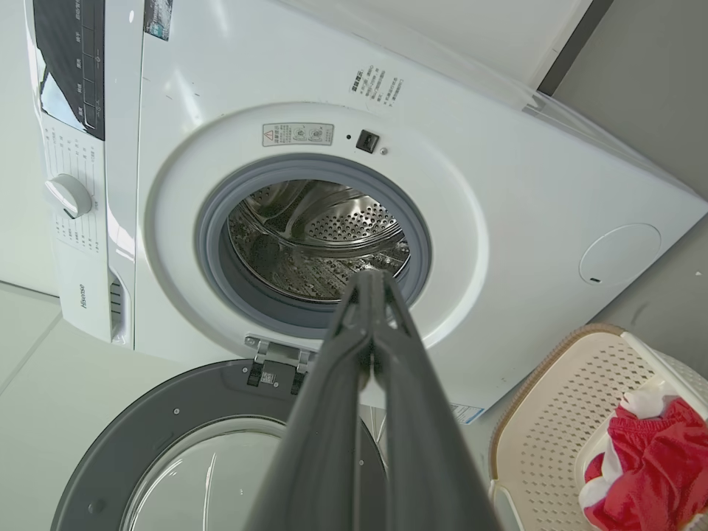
(1) Nearer to camera: the point at (x=29, y=245), or the point at (x=616, y=349)?
Solution: The point at (x=616, y=349), I think.
(2) Estimate the distance between the camera and the point at (x=705, y=27). Give it in millimeters.
Solution: Looks like 545 mm.
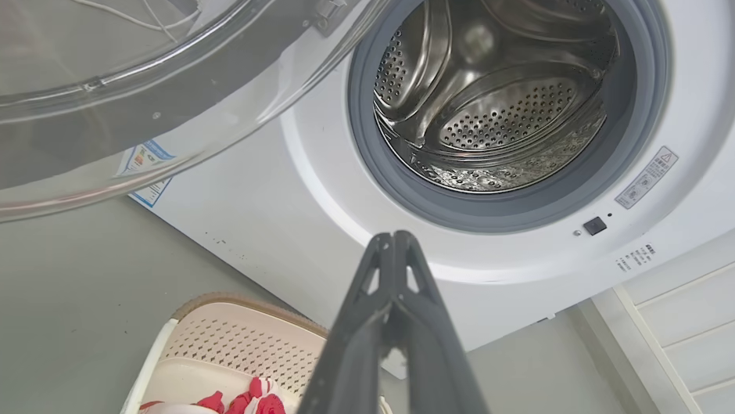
(3) Nearer to camera: the point at (x=128, y=221), or the point at (x=404, y=129)?
Solution: The point at (x=128, y=221), I think.
(4) Estimate the distance between the camera and the point at (x=447, y=221). Give it in millimeters.
Solution: Looks like 519 mm.
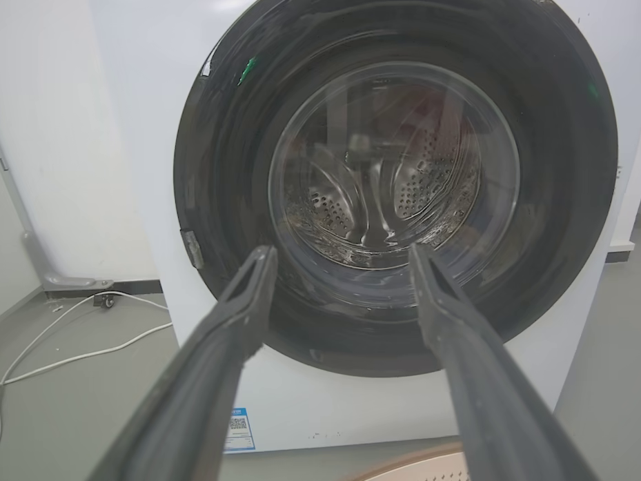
(5) Nearer to camera: the point at (x=41, y=83), or the point at (x=23, y=301)?
Solution: The point at (x=41, y=83), I think.
(6) Estimate the distance between the camera and the point at (x=239, y=116). Give it in millimeters.
Solution: Looks like 351 mm.
